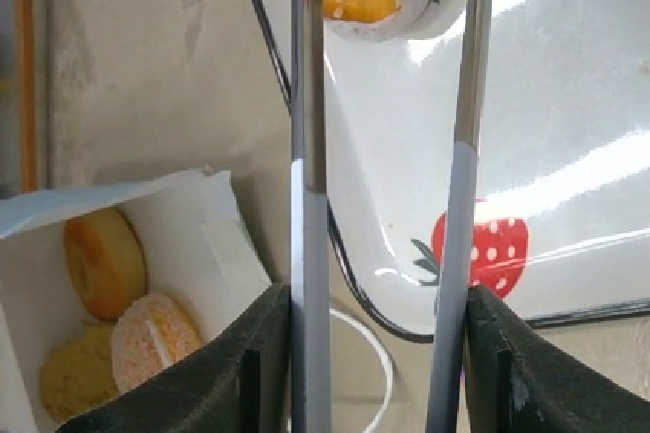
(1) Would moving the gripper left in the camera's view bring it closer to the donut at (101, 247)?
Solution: yes
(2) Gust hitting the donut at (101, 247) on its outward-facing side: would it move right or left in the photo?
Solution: right
